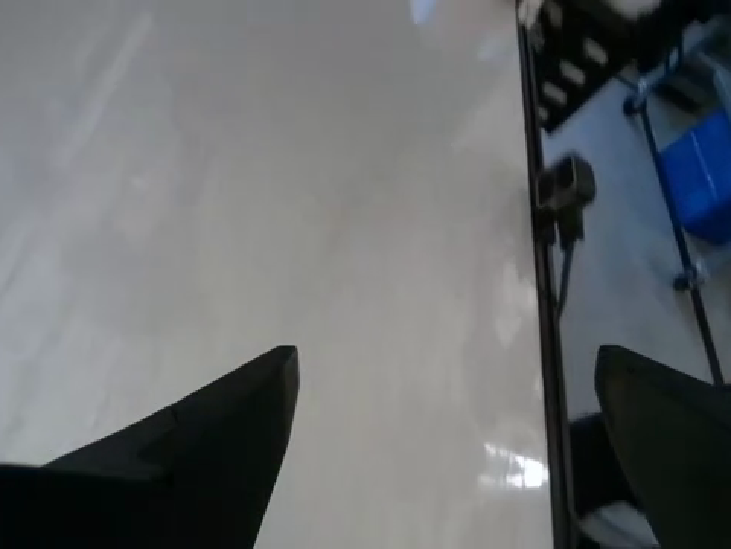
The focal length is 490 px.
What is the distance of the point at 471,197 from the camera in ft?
1.37

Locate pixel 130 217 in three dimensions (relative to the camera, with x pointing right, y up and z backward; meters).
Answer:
(-0.130, 0.032, -0.281)

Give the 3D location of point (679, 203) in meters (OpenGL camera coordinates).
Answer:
(1.645, 0.370, -2.461)

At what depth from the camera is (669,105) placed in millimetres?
3105

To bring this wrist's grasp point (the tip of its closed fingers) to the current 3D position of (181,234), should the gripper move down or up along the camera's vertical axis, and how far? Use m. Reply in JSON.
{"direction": "up", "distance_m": 0.043}

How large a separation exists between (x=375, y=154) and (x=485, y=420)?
21.4 centimetres

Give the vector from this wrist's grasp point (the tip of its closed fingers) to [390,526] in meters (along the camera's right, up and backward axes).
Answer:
(-0.003, -0.117, -0.156)

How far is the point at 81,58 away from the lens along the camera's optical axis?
0.31 metres

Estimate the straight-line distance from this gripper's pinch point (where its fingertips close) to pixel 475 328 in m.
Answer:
0.25

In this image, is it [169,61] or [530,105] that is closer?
[169,61]

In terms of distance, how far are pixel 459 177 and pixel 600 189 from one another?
2076mm

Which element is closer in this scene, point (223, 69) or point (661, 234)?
point (223, 69)

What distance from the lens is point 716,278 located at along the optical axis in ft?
7.49

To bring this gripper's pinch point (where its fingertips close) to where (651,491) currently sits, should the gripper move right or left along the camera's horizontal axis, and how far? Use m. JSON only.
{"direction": "right", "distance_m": 0.032}

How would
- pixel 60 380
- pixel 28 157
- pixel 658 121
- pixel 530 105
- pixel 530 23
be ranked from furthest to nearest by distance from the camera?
1. pixel 658 121
2. pixel 530 23
3. pixel 530 105
4. pixel 28 157
5. pixel 60 380

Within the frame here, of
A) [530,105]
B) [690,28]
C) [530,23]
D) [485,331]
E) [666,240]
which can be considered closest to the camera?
[485,331]

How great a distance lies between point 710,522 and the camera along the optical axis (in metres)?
0.07

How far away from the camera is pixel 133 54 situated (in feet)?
1.09

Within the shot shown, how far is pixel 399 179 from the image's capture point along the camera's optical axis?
388 mm

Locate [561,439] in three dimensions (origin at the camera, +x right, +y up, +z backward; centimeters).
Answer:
(14.0, -11.8, -34.1)

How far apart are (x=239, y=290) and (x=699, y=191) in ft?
9.07

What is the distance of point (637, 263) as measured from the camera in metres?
2.07

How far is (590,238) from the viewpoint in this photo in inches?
78.39

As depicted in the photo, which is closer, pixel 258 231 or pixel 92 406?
pixel 92 406

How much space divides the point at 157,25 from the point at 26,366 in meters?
0.25

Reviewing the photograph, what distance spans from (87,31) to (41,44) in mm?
30

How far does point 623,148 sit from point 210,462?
9.518 ft
